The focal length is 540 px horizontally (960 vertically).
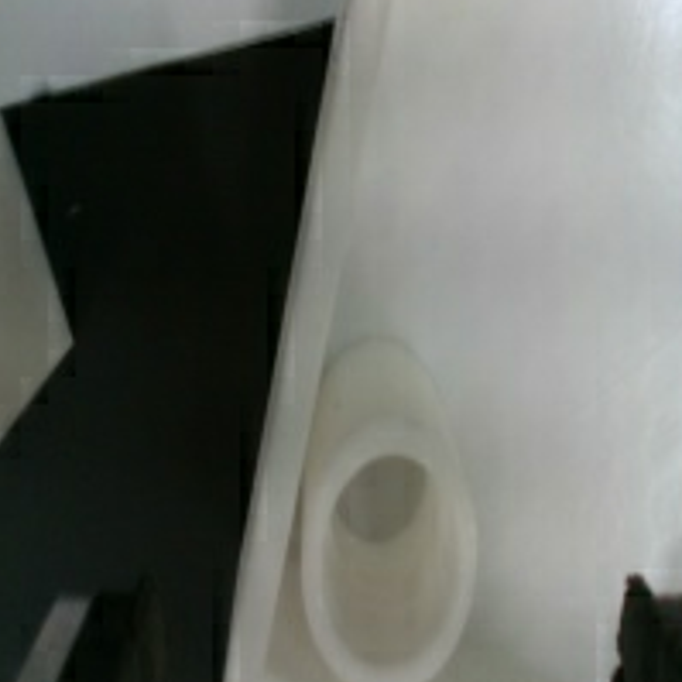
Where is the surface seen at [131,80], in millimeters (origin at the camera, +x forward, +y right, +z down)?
(114, -43, -30)

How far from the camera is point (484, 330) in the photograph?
0.126m

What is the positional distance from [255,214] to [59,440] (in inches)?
2.15

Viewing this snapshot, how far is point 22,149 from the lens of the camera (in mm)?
115

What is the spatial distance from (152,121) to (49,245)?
28 millimetres

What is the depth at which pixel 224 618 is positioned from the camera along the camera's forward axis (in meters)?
0.137

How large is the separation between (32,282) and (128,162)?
0.078ft

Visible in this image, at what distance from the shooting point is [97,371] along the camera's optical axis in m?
0.125

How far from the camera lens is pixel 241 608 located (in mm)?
101

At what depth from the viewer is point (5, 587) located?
0.438ft

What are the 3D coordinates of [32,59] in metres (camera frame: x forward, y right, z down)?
(0.112, -0.063, -0.032)

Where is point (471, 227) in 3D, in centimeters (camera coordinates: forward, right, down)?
(12.1, 2.9, -1.4)

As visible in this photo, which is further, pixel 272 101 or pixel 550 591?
pixel 550 591

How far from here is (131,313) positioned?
123 mm

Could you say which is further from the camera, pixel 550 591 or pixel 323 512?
pixel 550 591

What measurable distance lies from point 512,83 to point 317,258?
5.3 cm

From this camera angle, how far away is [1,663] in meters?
0.137

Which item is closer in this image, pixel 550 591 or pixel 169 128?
pixel 169 128

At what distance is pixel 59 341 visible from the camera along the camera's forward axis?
0.390 ft

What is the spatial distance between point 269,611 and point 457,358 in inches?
2.15

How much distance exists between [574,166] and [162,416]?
99 mm
